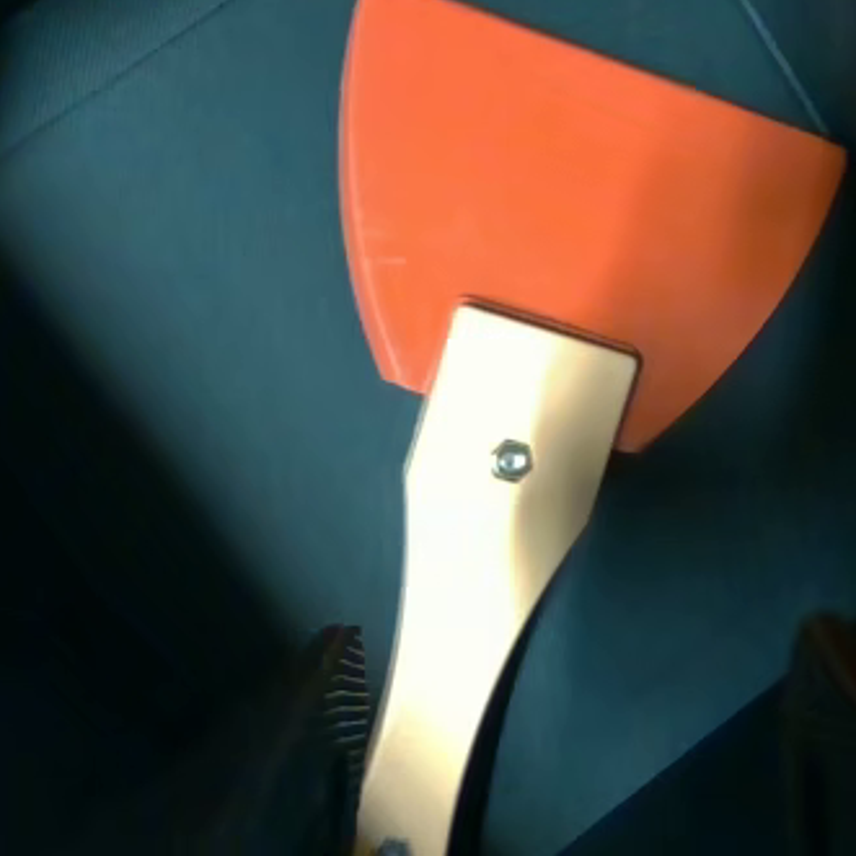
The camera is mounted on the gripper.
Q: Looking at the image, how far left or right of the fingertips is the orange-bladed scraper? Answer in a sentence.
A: The sideways correction needed to align the end effector with the orange-bladed scraper is 1.1 centimeters right.
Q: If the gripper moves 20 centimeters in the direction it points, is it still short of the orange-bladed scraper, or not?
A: no
